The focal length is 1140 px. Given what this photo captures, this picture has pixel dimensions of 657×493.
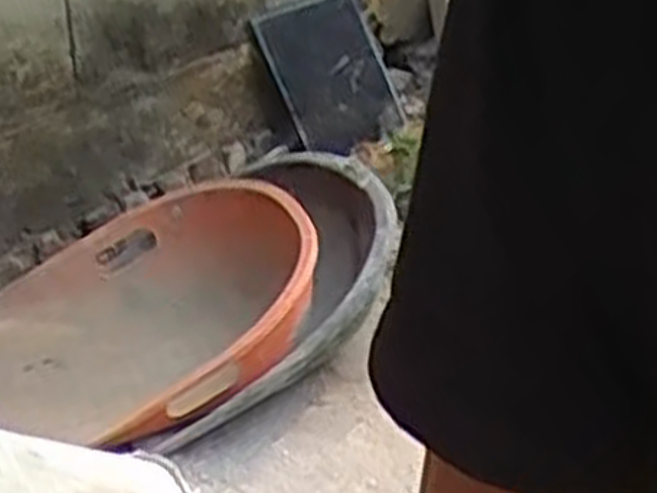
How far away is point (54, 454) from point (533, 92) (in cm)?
58.5

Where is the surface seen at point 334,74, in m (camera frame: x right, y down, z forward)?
(0.011, -0.293, 1.932)

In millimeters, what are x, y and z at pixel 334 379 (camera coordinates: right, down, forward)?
(7, 148, 1267)

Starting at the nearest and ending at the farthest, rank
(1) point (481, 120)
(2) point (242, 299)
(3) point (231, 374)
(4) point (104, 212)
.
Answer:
(1) point (481, 120) → (3) point (231, 374) → (2) point (242, 299) → (4) point (104, 212)

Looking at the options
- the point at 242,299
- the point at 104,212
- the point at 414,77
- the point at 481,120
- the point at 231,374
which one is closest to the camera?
the point at 481,120

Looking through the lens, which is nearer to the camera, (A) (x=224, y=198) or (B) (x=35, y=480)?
(B) (x=35, y=480)

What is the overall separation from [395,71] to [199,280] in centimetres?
98.5

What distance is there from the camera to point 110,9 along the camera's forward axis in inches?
60.92

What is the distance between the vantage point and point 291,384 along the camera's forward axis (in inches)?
48.33

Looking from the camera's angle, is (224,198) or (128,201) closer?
(224,198)

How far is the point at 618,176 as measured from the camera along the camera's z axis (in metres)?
0.319

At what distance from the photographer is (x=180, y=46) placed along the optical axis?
1703mm

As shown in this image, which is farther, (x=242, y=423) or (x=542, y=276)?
(x=242, y=423)

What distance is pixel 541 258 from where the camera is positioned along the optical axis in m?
0.316

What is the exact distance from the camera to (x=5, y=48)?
1.461 meters

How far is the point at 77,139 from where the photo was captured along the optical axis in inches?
62.80

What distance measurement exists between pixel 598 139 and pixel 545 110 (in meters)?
0.021

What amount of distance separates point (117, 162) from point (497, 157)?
140.9cm

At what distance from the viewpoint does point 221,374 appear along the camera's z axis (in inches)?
46.98

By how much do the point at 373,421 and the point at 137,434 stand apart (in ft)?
0.825

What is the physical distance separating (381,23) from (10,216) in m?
0.871

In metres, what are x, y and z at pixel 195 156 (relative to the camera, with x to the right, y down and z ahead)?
(-0.208, -0.141, 1.784)

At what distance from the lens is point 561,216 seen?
1.043ft
